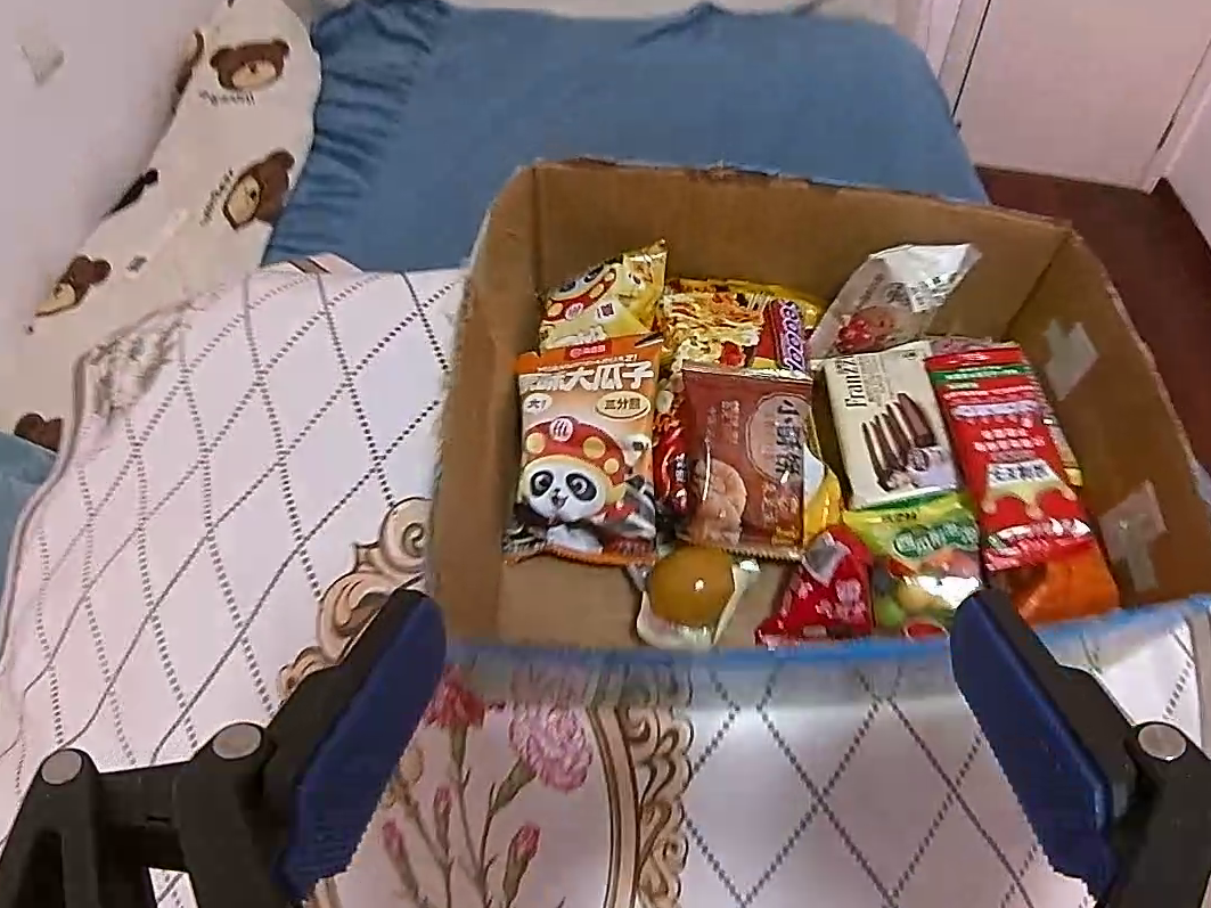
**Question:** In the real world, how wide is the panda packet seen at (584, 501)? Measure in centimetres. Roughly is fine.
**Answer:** 6 cm

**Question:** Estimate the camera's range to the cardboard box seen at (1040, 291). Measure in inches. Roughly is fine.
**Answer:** 16 in

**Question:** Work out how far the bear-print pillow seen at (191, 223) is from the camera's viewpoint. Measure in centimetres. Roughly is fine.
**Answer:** 89 cm

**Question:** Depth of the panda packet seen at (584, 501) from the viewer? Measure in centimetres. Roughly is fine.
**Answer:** 32 cm

